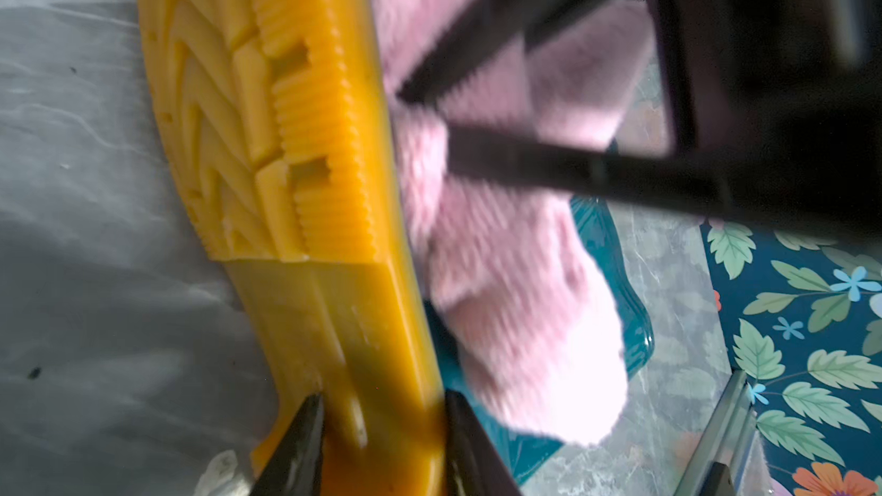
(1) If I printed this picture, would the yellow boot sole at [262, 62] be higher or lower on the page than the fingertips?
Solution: higher
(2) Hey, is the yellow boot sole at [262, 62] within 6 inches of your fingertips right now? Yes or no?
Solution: yes
